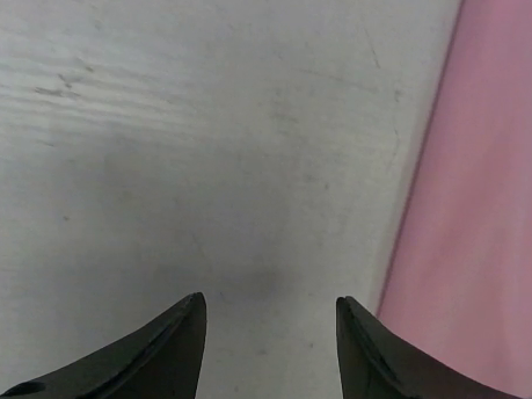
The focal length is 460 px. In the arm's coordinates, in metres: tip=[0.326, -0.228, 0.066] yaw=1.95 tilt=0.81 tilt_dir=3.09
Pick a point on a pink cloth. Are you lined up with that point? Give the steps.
Pink cloth: at (527, 254)
Where the gripper would land if lowered straight down: (231, 273)
Offset right in the picture ≈ 0.168 m
Offset up in the picture ≈ -0.002 m
Picture right, in the arm's axes = (cos(yaw), sin(yaw)) = (cos(1.95), sin(1.95)) = (-0.370, 0.929)
Picture up, in the arm's axes = (-sin(yaw), cos(yaw)) = (-0.929, -0.370)
Move = offset right × picture right + offset up × picture up = 0.168 × (-0.370, 0.929) + (-0.002) × (-0.929, -0.370) = (-0.060, 0.157) m
New position = tip + move = (0.326, -0.228) + (-0.060, 0.157) = (0.266, -0.071) m
Length of the move = √((-0.060)² + 0.157²) = 0.168 m
Lined up (within 0.02 m)? 0.168 ≥ 0.02, so no
